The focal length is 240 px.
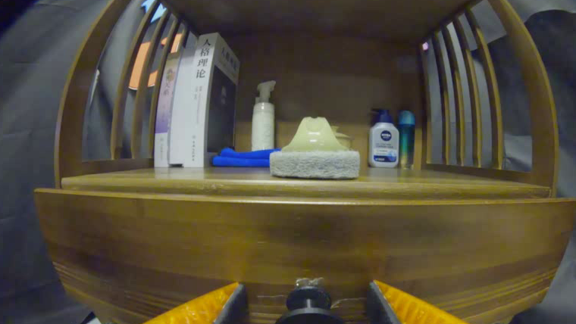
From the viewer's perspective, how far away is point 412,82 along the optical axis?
49.8cm

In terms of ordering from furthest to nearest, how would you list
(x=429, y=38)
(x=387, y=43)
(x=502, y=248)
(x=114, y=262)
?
(x=387, y=43), (x=429, y=38), (x=114, y=262), (x=502, y=248)

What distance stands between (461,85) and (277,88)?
0.375 m

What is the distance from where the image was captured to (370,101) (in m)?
0.504

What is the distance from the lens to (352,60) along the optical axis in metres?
0.508

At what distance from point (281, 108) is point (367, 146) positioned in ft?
0.673

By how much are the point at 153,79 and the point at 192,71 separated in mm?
96

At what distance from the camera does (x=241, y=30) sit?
1.652ft

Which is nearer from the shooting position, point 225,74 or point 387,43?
point 225,74

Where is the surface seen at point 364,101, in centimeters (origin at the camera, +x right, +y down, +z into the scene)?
(16.3, -15.6, 50.6)

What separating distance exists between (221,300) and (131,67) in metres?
0.370

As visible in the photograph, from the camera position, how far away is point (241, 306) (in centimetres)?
11.9

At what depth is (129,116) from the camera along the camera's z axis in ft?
1.050

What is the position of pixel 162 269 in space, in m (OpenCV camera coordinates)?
(-0.097, 0.087, 0.147)

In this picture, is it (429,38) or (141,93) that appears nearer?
(141,93)

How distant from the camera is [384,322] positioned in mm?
89

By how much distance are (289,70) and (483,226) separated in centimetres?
50.2

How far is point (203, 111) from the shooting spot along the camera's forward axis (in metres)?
0.359

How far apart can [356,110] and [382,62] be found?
162 millimetres

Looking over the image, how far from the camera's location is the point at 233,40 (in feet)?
1.717

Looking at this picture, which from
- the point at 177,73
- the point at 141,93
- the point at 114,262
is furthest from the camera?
the point at 177,73

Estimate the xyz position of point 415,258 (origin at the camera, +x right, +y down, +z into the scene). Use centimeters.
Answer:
(8.6, 7.3, 13.6)

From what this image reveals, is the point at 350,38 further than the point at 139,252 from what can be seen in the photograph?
Yes
